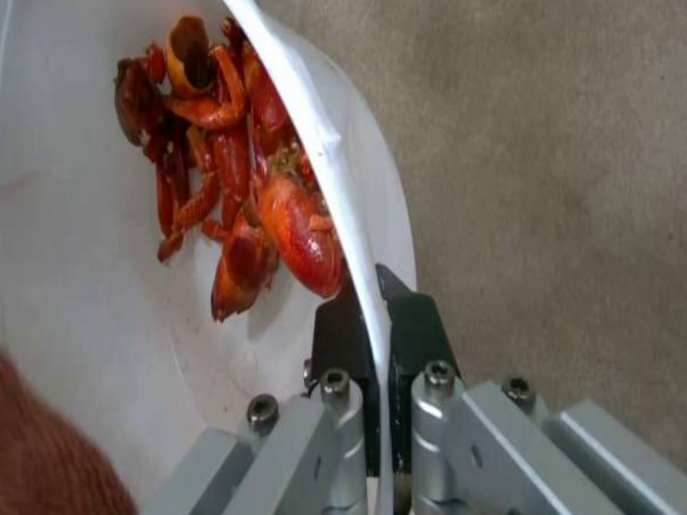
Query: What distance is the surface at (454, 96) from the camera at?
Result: approx. 71.4 cm
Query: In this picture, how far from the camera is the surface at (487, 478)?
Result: approx. 7.6 cm
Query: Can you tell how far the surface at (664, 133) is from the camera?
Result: approx. 55.7 cm
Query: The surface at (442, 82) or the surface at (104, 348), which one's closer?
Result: the surface at (104, 348)
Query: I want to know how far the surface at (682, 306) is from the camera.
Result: approx. 60.1 cm
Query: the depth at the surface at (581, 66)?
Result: approx. 59.1 cm
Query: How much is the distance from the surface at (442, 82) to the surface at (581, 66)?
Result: approx. 22.5 cm
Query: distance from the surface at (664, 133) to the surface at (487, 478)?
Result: approx. 67.7 cm
